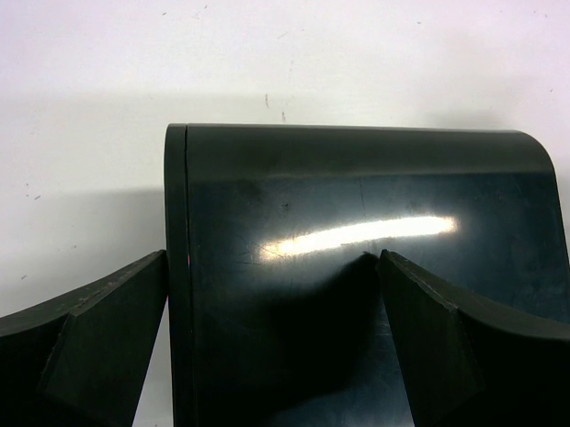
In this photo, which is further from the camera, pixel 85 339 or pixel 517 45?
pixel 517 45

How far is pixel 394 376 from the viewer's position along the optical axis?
0.450 feet

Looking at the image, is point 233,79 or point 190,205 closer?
point 190,205

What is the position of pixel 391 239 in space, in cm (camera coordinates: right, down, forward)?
(4.3, 1.0, 14.5)

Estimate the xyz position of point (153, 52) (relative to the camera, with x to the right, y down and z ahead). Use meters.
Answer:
(-0.118, -0.145, 0.324)

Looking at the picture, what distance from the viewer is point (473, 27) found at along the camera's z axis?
39.8 centimetres

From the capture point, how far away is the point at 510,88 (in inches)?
15.72

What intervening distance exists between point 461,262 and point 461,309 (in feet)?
0.240

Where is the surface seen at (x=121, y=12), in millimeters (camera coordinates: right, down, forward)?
(-146, -181, 323)

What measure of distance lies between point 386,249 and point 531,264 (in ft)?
0.241

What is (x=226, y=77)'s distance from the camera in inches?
13.17

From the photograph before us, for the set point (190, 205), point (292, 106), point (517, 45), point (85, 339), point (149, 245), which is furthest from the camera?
point (517, 45)

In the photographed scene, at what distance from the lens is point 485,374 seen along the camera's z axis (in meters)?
0.073

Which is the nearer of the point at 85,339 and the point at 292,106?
the point at 85,339

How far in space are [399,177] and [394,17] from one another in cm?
30.6

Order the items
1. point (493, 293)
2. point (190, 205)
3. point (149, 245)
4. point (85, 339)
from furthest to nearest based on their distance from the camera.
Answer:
1. point (149, 245)
2. point (493, 293)
3. point (190, 205)
4. point (85, 339)

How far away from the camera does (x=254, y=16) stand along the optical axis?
34.7 centimetres

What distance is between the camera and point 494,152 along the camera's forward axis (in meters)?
0.167

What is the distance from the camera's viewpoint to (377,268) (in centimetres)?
15.2

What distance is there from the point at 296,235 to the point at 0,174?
0.277 m

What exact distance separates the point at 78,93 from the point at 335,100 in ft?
0.754

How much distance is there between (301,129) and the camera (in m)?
0.152

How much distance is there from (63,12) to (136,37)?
62mm
